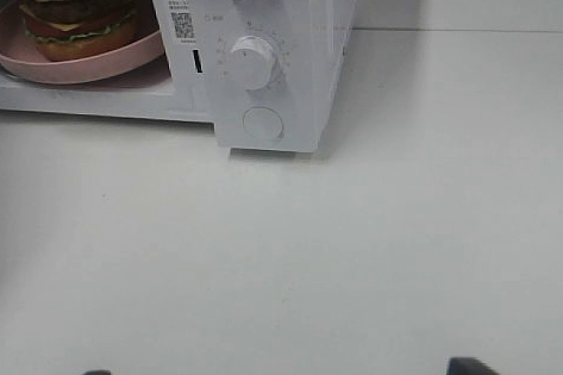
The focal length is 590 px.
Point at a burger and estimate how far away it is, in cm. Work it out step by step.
Pixel: (75, 22)
Opposite edges: (25, 23), (136, 23)
Size in the image = 136 − 25 = 111 px
Actual size ≈ 9.5 cm
Distance from the camera = focal length × actual size / size in the image = 590 × 9.5 / 111 = 50.5 cm
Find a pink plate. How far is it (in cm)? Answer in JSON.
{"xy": [6, 39], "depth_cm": 59.1}
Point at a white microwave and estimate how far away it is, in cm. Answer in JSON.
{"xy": [250, 66], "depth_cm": 44.1}
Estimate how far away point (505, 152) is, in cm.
51.9
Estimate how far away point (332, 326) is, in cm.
41.9
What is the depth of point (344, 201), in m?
0.497
